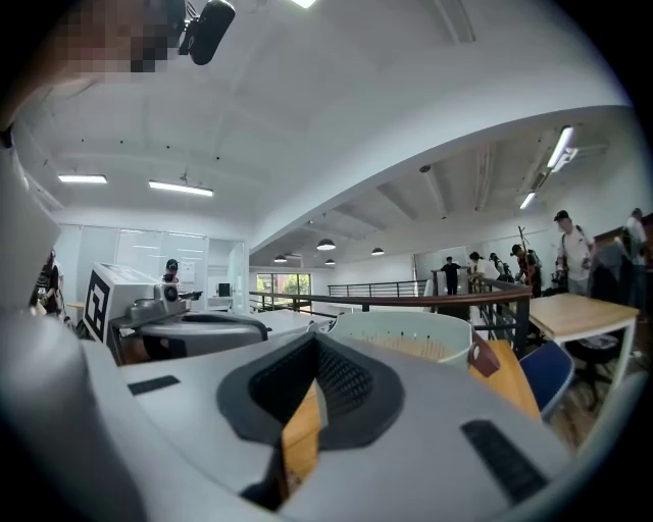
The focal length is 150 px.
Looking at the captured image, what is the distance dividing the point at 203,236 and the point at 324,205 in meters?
3.184

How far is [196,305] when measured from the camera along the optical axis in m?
2.914

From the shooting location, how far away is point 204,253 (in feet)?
10.369

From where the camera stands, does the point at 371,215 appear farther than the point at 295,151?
Yes

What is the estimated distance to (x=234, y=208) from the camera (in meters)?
3.696

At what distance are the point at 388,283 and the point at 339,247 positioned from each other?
325.1cm

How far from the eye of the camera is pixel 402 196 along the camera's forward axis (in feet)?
14.172

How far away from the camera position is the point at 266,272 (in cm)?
657.3

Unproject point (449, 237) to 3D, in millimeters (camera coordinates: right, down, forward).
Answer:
(4865, -913, 5032)

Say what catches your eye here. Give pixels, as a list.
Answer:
- basket [403, 332]

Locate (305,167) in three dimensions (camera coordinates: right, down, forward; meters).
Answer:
(-0.303, -1.474, 2.226)

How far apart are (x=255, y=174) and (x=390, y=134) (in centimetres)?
301.2

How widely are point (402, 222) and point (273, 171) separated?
218.52 inches

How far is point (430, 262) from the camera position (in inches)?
223.96

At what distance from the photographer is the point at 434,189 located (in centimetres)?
360.0

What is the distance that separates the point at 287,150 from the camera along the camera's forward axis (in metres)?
2.538

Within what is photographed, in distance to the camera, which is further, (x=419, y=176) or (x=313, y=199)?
(x=419, y=176)

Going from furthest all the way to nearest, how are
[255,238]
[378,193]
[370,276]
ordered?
1. [370,276]
2. [378,193]
3. [255,238]
